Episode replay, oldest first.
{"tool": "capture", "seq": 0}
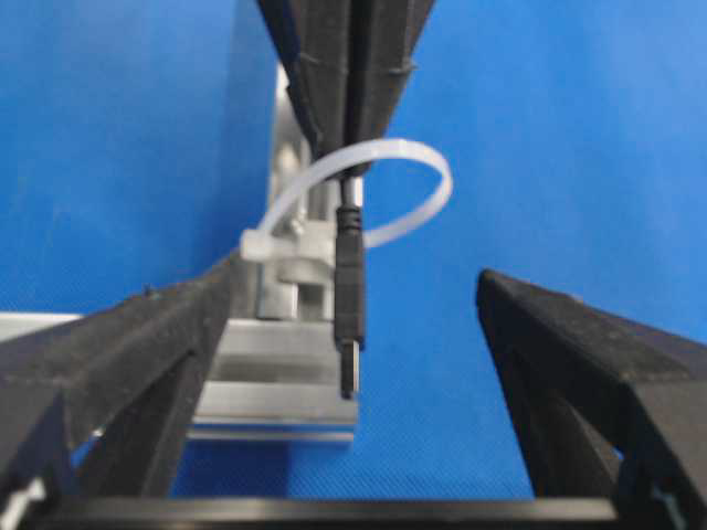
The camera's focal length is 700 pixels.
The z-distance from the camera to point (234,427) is 19.0 cm.
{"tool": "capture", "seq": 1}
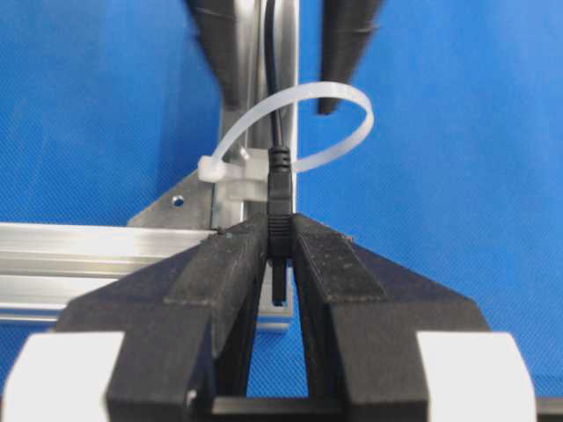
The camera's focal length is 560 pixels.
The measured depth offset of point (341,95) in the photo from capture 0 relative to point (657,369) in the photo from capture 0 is 6.4 cm.
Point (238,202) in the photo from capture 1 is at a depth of 19.4 cm.
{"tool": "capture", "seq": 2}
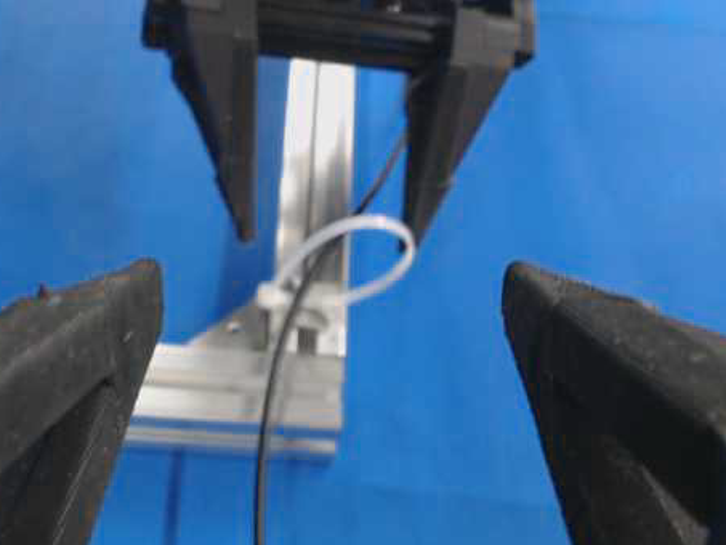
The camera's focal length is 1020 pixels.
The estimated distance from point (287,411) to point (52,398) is 25.8 cm.
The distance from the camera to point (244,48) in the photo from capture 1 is 22.4 cm.
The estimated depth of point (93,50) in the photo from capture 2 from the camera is 49.8 cm.
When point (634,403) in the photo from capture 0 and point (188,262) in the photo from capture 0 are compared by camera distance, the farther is point (188,262) in the photo from capture 0.
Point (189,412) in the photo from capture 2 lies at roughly 36.0 cm from the camera.
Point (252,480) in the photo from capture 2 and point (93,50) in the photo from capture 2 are 24.1 cm apart.
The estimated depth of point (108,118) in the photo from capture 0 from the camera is 26.0 cm.
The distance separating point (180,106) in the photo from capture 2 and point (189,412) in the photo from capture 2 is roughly 18.1 cm.
